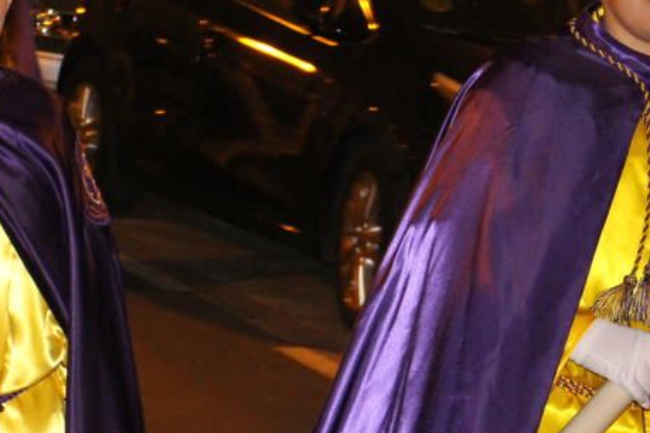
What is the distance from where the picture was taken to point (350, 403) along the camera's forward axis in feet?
13.1

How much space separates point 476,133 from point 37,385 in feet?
2.82

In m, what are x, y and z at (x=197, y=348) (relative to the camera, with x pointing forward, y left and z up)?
(8.97, 0.49, -0.51)

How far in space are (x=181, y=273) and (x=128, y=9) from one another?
57.4 inches

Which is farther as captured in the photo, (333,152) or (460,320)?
(333,152)

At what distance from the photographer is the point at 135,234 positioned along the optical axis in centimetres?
1137

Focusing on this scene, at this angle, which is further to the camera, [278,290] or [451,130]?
[278,290]

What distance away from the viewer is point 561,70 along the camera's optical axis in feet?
13.1

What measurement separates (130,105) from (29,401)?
7327 mm

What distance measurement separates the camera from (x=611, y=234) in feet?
13.0

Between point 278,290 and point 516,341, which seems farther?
point 278,290

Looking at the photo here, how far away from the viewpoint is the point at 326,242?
9.61 meters

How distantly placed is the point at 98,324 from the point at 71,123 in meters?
0.39

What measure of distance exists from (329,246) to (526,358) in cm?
571

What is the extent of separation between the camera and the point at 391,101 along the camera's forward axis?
9.07 m

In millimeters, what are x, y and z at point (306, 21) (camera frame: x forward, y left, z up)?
(9690, 77, 814)

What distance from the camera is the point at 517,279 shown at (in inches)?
153

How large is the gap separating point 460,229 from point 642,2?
49 centimetres

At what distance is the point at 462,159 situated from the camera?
156 inches

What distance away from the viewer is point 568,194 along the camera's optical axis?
12.8 feet

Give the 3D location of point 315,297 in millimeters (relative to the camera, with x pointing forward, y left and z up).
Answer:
(10144, 43, -357)
